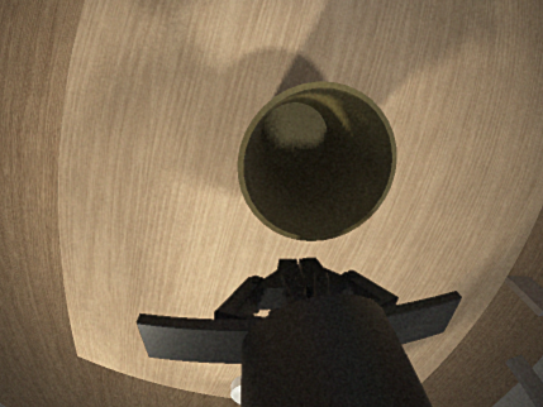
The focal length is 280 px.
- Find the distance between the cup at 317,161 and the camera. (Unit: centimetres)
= 22.9
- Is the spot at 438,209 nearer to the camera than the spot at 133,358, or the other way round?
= spot at 438,209
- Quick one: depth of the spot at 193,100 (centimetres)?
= 20.6
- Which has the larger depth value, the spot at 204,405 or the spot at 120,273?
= spot at 204,405
